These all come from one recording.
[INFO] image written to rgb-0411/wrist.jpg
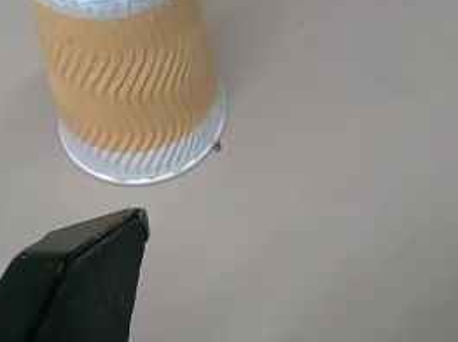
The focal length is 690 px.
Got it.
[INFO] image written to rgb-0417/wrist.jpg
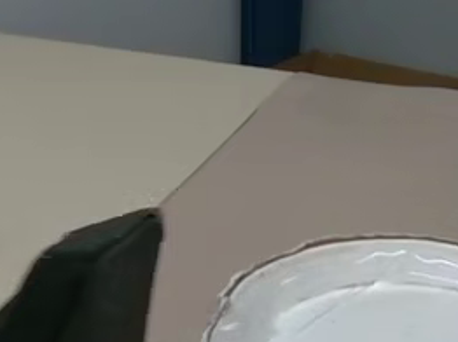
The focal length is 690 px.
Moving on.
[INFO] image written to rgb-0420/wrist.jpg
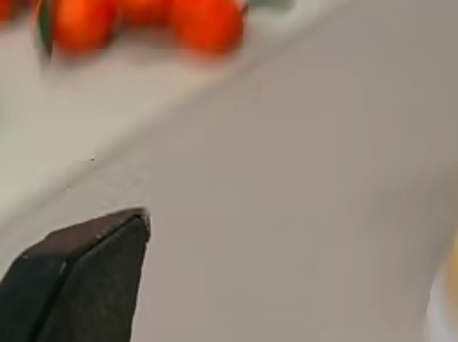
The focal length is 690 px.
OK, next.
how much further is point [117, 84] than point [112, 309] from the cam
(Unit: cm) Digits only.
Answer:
28.9
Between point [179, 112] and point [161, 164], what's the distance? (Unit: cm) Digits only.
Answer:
4.0
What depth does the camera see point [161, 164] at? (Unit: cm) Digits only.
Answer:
32.5
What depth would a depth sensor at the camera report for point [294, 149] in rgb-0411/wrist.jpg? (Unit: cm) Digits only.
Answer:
29.2
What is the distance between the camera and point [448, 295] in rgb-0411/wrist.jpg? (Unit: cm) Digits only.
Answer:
24.9
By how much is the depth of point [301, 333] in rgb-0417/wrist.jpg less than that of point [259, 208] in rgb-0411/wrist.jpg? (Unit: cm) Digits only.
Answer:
19.4
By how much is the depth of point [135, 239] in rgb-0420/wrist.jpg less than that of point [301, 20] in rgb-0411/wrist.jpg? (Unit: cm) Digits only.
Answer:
23.8
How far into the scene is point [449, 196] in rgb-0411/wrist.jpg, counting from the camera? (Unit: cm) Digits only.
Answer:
27.4
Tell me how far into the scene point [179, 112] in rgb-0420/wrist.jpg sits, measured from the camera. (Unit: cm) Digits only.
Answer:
35.4
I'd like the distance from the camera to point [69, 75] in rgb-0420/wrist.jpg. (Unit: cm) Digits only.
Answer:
38.4
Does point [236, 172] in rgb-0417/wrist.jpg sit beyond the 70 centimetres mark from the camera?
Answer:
no
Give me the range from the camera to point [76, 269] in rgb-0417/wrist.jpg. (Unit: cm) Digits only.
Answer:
7.7
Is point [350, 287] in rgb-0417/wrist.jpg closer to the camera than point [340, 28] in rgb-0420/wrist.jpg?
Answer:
yes
